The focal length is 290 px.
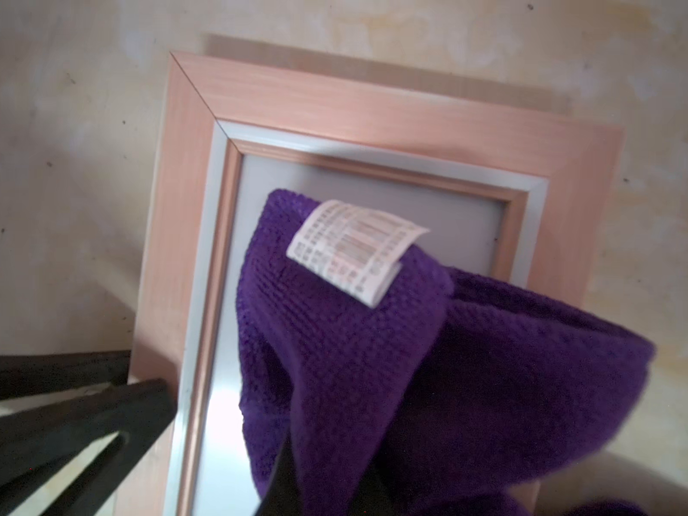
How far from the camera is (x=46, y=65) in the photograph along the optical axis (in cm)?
11.0

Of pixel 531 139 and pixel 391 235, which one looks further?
pixel 531 139

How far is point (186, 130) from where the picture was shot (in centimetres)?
9.9

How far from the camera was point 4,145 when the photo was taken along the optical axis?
4.38 inches

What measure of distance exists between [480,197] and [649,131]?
6.5cm

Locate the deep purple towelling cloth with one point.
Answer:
(485, 357)

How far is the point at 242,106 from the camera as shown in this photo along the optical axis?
0.321 ft

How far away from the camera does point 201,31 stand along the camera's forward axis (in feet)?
0.360

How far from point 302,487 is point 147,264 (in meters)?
0.088

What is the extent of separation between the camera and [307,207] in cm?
7.9

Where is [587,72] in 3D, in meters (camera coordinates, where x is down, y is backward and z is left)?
(-0.064, -0.114, -0.088)

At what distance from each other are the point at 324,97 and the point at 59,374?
0.128 metres

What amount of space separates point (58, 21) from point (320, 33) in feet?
0.360

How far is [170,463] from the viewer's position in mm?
109

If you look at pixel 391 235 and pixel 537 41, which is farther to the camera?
pixel 537 41

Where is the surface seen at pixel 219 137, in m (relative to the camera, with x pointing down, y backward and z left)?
(-0.041, -0.101, 0.046)

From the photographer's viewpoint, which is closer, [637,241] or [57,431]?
[57,431]

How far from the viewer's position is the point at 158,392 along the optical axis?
0.307 feet
